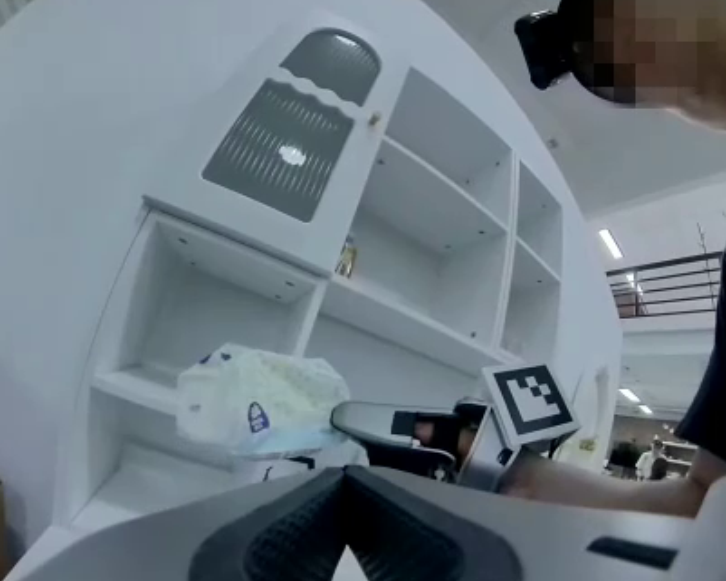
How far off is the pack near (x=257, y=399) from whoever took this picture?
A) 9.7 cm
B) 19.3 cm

B)

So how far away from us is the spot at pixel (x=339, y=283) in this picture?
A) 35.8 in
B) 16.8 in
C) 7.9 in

B)

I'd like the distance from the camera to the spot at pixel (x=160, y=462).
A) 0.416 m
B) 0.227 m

A)

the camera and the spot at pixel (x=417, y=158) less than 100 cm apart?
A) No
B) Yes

B)

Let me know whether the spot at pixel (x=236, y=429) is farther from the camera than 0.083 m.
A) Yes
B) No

A)

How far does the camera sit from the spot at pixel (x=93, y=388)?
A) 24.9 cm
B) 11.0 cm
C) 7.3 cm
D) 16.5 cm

A)

